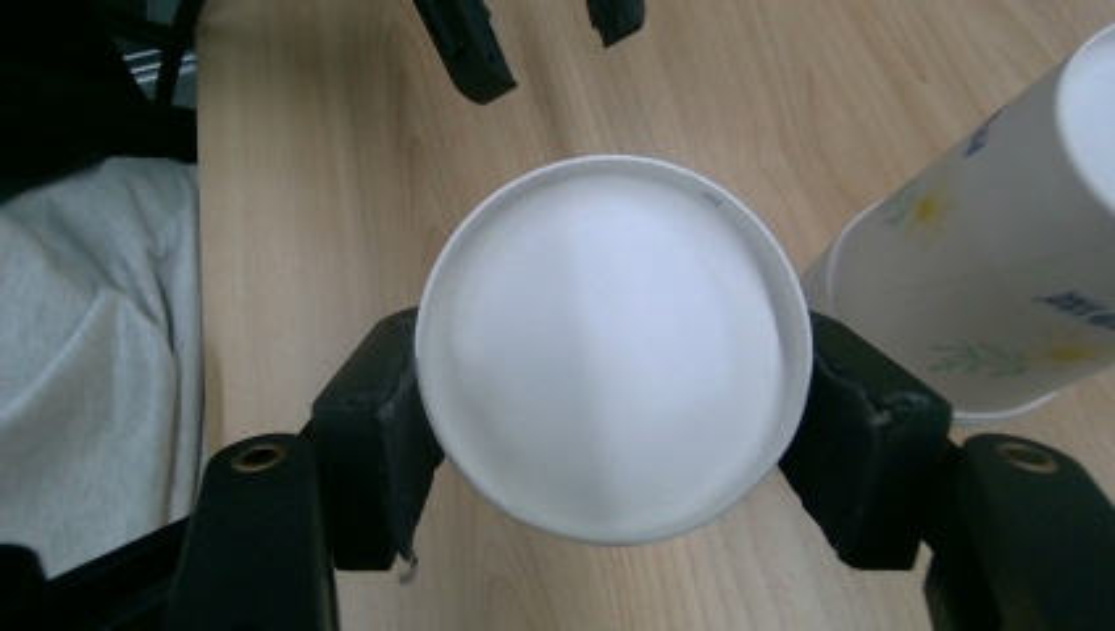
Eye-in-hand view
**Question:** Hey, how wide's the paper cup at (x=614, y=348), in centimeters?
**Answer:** 5.4

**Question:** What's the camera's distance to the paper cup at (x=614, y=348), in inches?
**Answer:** 3.2

